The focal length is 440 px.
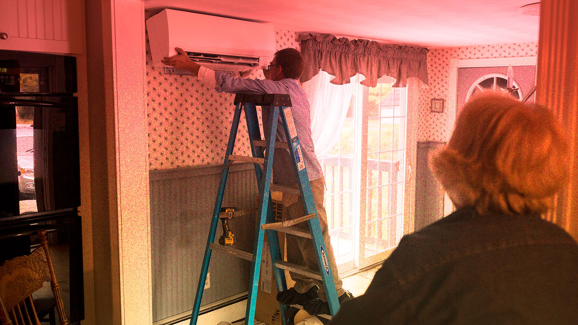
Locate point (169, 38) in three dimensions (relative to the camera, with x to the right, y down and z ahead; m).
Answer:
(-0.69, -0.72, 2.57)

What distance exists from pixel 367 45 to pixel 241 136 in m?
1.66

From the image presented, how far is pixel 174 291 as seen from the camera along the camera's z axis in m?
3.21

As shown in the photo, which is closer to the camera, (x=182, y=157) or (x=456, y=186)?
(x=456, y=186)

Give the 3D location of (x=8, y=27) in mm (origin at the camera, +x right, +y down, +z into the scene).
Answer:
(-1448, -698, 2285)

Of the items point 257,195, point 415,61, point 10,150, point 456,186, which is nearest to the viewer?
point 456,186

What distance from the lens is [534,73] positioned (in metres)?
4.71

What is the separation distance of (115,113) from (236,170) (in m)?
1.20

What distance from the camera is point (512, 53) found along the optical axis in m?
4.83

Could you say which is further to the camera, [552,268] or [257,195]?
[257,195]

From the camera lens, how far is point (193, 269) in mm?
3311

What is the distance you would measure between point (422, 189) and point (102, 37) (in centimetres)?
417

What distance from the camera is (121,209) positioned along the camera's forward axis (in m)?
2.54

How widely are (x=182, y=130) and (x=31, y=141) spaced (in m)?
0.95

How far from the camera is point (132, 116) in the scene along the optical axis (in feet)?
8.36

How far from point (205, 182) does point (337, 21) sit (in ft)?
5.01

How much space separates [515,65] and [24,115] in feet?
15.4

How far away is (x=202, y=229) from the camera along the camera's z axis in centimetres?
333

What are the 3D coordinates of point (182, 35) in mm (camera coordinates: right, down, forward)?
(-629, -750, 2609)

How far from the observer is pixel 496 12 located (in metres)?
2.88

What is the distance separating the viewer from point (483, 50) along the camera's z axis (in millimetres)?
5000

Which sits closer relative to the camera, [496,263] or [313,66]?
[496,263]

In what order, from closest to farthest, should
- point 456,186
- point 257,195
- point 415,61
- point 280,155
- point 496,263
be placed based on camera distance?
point 496,263
point 456,186
point 280,155
point 257,195
point 415,61
